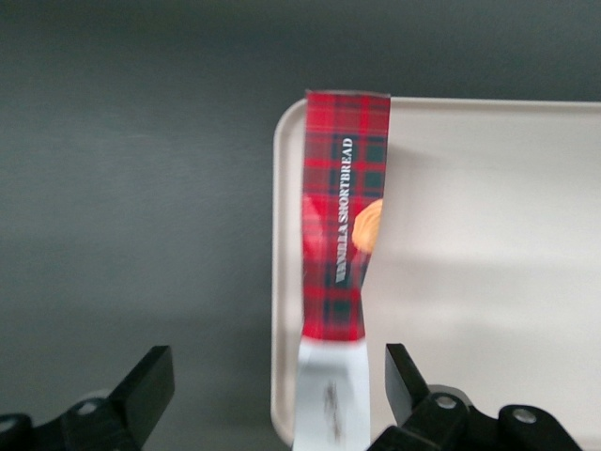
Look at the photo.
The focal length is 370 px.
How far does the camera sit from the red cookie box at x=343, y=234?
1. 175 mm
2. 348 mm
1

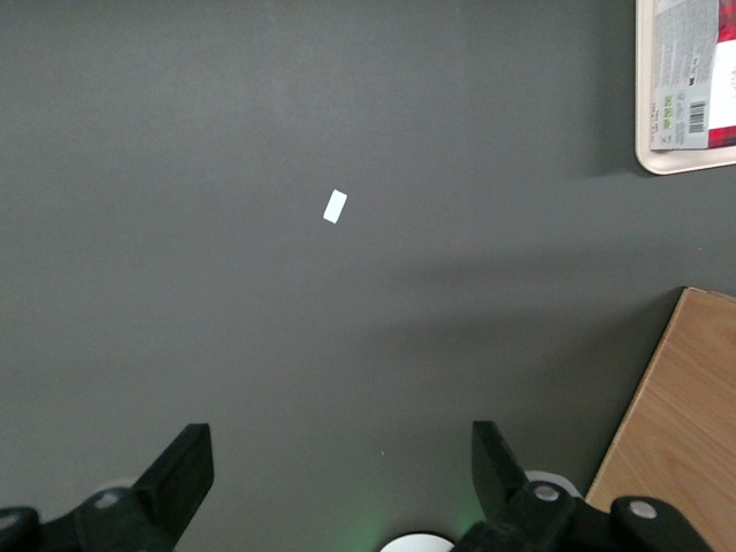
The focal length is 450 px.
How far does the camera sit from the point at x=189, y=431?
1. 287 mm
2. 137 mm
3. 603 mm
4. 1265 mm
2

